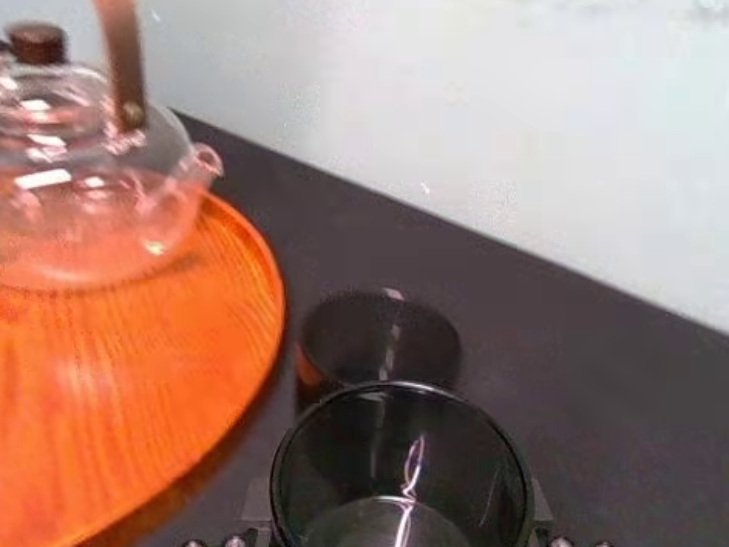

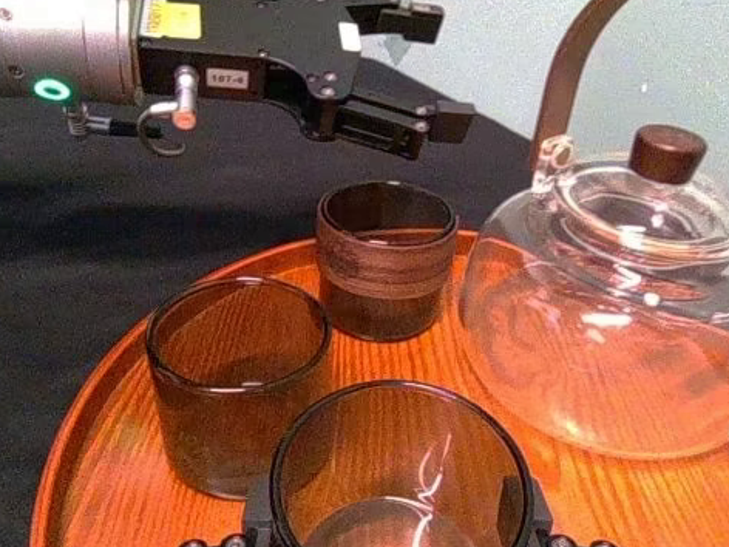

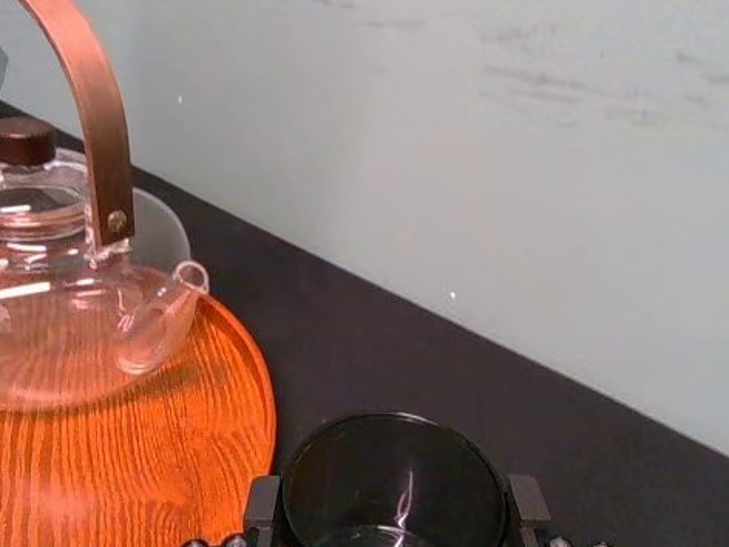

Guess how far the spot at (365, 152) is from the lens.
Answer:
Approximately 16.8 inches.
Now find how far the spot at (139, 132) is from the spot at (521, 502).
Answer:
Around 21.0 inches, point to point.
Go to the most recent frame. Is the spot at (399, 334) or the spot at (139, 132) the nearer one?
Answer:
The spot at (399, 334), it seems.
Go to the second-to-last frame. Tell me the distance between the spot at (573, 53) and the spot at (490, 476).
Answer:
Roughly 7.5 inches.
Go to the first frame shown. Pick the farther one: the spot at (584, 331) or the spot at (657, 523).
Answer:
It would be the spot at (584, 331).
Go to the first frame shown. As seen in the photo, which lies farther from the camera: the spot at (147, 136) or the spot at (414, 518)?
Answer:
I'd go with the spot at (147, 136).
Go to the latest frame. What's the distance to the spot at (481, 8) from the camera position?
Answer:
Looks like 13.6 inches.
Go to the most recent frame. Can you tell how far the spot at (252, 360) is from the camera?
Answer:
Approximately 12.9 inches.
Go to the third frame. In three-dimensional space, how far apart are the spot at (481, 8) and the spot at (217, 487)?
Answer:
Around 11.3 inches.
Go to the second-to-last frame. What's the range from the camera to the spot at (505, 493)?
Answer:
It's 6.7 inches away.
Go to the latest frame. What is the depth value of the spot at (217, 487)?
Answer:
Roughly 10.3 inches.
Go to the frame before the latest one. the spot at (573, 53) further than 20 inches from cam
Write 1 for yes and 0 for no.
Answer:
0
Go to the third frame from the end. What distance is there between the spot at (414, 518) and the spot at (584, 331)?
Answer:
8.0 inches
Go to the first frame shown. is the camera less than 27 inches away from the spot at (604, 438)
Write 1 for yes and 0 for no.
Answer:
1
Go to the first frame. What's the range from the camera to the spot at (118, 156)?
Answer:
Close to 12.2 inches.
